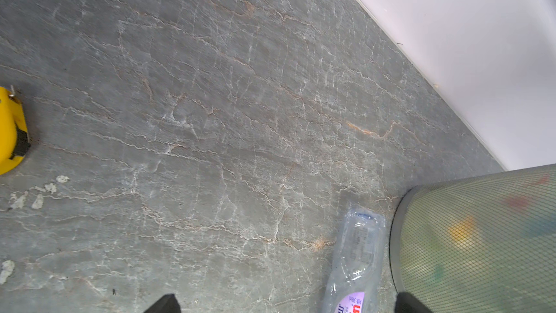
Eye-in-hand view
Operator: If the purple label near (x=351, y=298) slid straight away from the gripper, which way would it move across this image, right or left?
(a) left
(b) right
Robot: (b)
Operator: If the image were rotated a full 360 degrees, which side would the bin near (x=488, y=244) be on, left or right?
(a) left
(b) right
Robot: (b)
